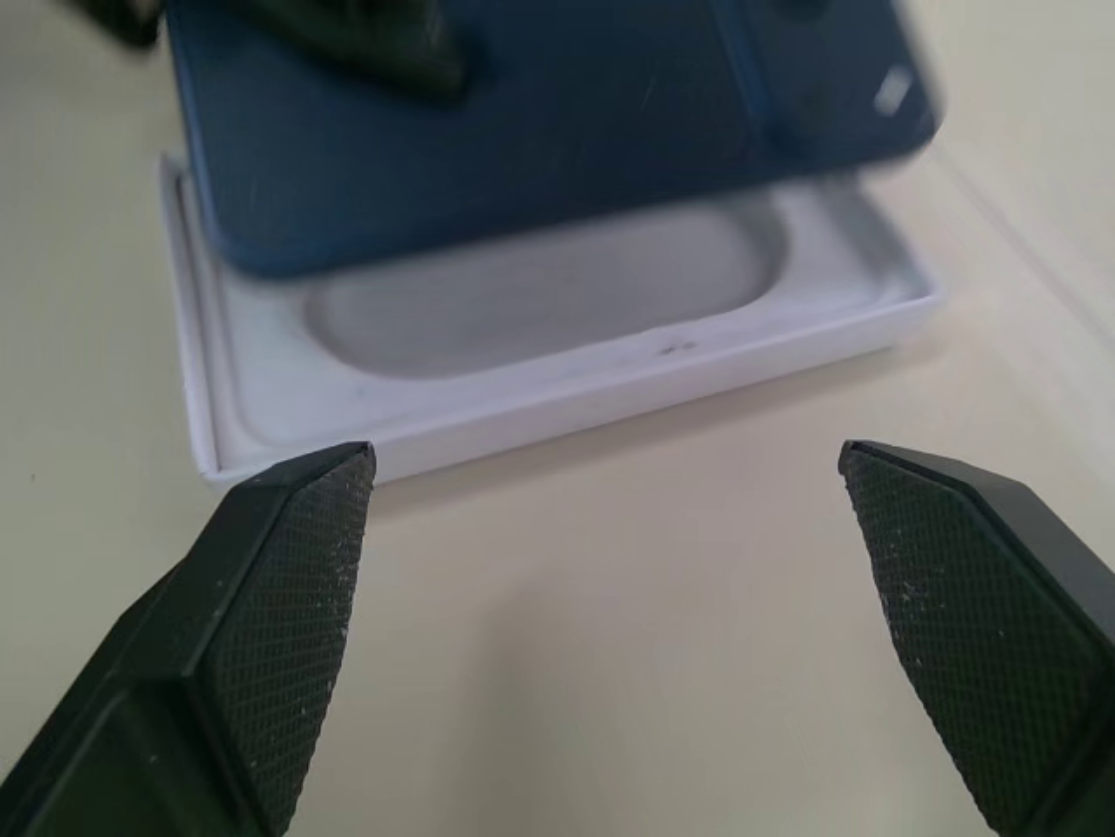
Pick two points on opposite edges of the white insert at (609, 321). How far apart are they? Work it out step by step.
Real size ≈ 20.7 cm
Opposite edges: (180, 321), (920, 321)
Size in the image = 920 - 180 = 740 px
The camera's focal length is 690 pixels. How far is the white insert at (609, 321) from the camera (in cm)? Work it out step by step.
Distance from the camera = focal length · real size / size in the image = 690 · 20.7 / 740 = 19.3 cm
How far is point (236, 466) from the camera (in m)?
0.161
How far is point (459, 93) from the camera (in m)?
0.139
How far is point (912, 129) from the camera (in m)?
0.154
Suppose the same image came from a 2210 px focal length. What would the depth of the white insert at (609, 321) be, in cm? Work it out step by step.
Distance from the camera = focal length · real size / size in the image = 2210 · 20.7 / 740 = 61.8 cm
